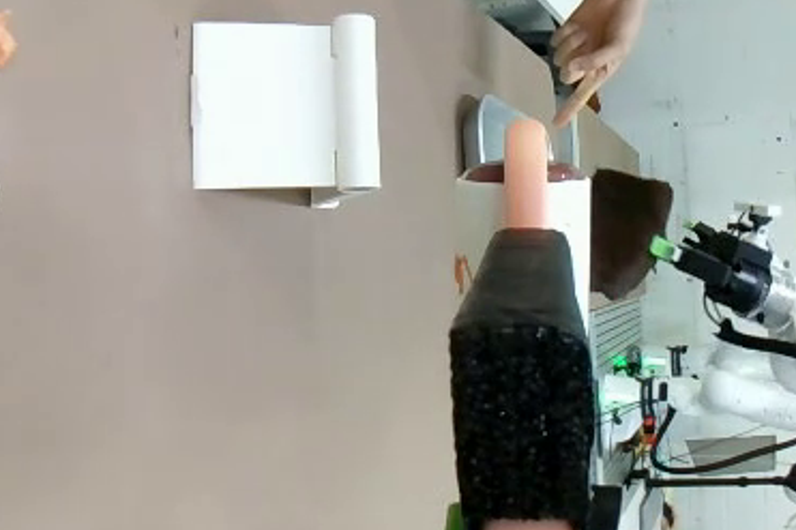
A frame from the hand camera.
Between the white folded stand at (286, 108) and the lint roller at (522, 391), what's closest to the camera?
The lint roller.
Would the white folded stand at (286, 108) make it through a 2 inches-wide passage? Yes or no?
No.
